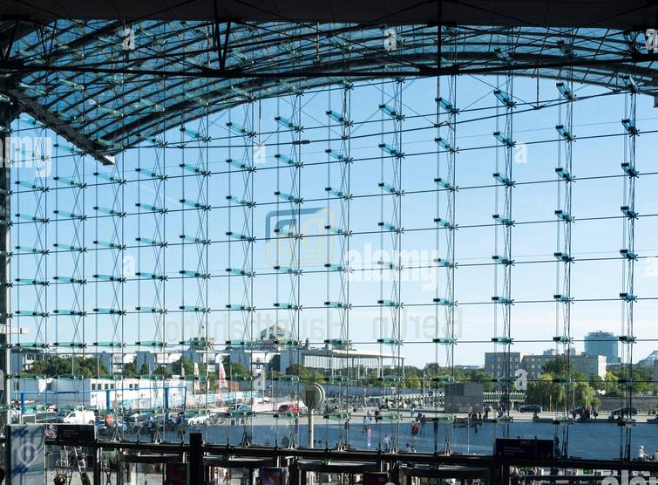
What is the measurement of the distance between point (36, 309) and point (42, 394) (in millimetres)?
2751

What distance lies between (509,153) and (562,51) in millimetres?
3699

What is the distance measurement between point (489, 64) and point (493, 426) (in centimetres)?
805

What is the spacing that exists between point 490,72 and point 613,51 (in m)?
4.27

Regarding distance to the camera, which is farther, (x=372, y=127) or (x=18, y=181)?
(x=18, y=181)

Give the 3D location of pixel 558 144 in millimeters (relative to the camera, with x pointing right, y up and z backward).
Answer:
(5492, 2341, -17266)

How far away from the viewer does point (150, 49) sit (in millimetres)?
21850

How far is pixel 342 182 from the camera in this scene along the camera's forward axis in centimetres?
1992

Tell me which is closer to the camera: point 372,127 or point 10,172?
point 372,127

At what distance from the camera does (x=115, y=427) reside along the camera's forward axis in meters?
21.4

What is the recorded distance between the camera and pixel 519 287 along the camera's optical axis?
55.4 ft

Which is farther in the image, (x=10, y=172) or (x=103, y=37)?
(x=10, y=172)

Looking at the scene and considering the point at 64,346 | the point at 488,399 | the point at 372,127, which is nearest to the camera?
the point at 488,399

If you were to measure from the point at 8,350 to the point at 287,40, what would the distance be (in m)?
13.0

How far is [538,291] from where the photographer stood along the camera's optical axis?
16697 millimetres

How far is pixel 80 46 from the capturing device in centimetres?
2035

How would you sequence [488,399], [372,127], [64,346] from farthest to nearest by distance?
1. [64,346]
2. [372,127]
3. [488,399]

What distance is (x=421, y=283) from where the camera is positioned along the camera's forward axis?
18.1 meters

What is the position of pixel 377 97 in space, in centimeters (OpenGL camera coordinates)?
(133, 384, -1978)

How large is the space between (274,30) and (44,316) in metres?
11.8

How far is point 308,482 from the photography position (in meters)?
17.7

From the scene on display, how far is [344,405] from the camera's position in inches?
712

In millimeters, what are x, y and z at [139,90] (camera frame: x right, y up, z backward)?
(-5644, 4528, -23016)
